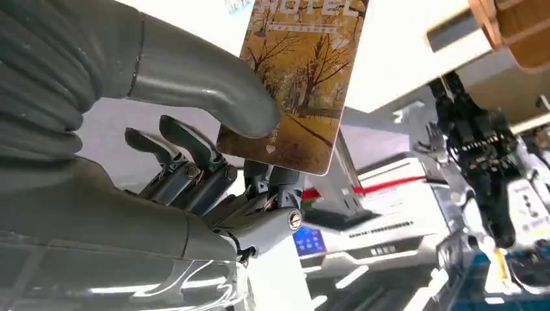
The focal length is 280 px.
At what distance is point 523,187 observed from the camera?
5.380 ft

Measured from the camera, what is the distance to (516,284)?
1677 millimetres

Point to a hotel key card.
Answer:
(296, 84)

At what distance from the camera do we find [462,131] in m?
1.813
